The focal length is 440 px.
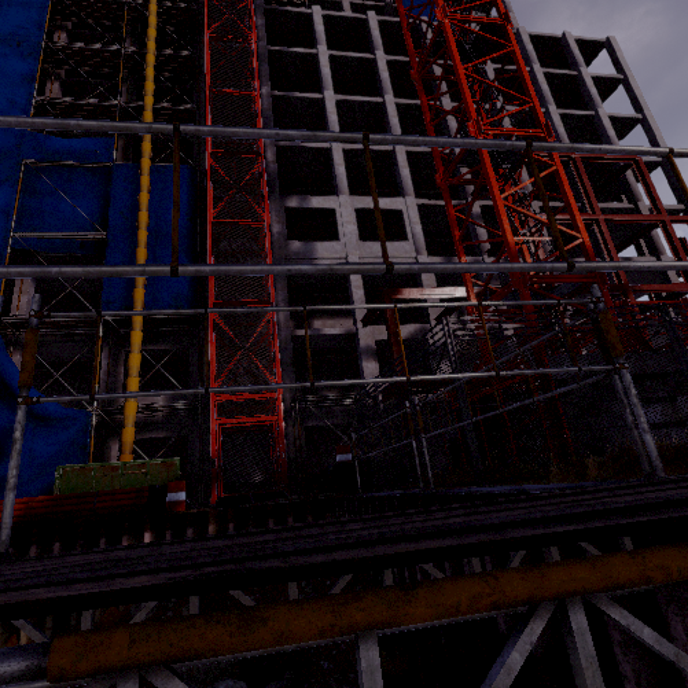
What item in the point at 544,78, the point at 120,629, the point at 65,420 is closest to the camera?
the point at 120,629

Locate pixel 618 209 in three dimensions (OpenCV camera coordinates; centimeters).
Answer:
(1789, -894, 2996)

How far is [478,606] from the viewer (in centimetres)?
105

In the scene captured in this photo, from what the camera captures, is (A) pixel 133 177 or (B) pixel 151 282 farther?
(A) pixel 133 177

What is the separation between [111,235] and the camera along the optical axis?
19038 millimetres

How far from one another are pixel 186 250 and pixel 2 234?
7813 millimetres

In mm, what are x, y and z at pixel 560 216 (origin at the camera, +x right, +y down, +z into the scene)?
(10703, -6432, 22517)

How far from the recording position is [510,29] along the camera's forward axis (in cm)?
1514

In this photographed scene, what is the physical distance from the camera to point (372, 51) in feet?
97.8

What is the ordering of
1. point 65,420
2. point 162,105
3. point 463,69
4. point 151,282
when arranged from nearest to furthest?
1. point 463,69
2. point 65,420
3. point 151,282
4. point 162,105

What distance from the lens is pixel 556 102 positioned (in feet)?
118

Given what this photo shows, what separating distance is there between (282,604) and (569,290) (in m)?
14.0

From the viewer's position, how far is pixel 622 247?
26.6 m

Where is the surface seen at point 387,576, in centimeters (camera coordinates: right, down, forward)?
(22, 122, 241)

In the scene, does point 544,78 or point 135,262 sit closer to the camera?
point 135,262

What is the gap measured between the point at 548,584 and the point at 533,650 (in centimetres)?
373

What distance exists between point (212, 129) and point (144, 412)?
19682 millimetres

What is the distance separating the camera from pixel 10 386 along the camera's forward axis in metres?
15.8

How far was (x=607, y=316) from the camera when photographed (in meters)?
3.31

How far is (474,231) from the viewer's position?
1035 inches

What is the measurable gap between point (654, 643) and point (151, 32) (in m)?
30.3

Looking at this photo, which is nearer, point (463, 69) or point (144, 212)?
point (463, 69)

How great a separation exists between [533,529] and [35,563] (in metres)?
1.81
